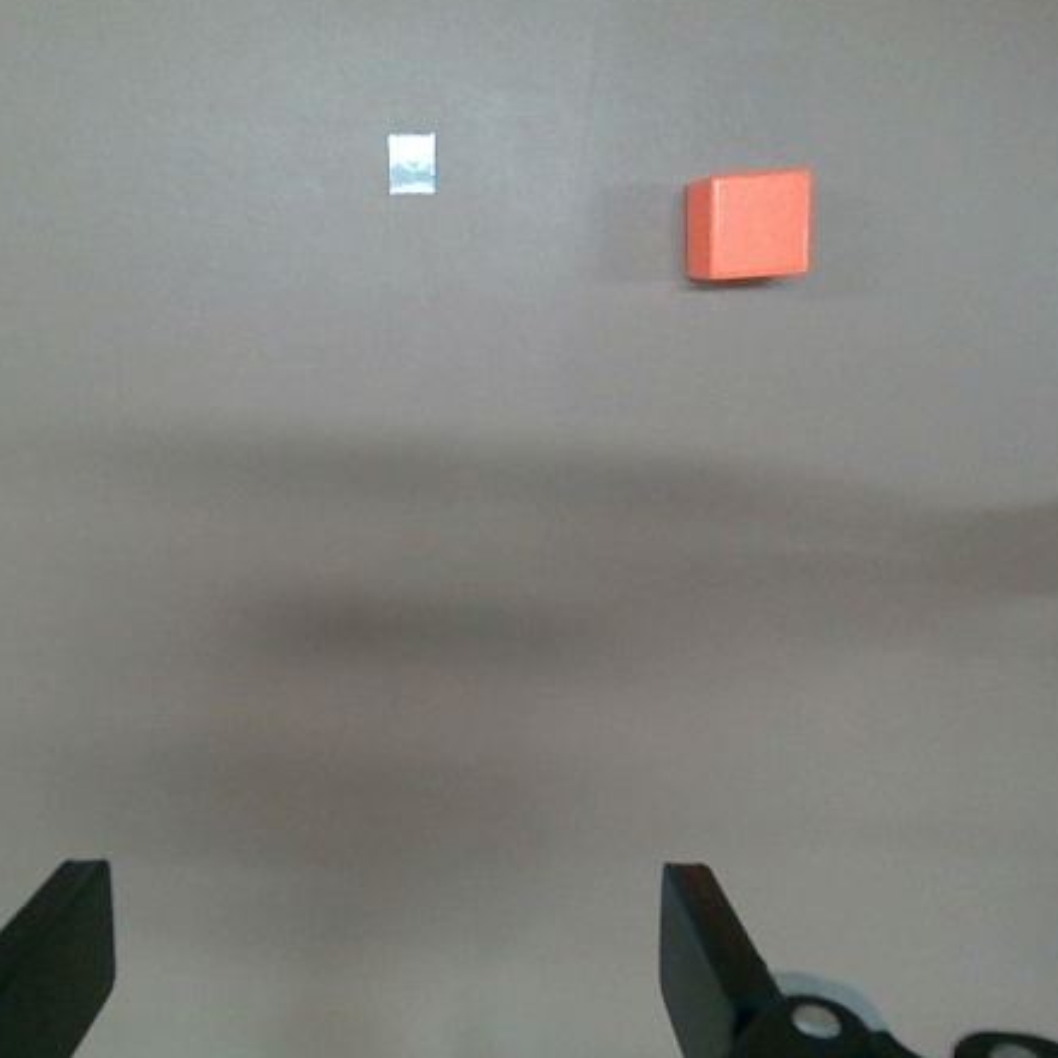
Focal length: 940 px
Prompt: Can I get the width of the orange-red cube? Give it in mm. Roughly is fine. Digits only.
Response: 58

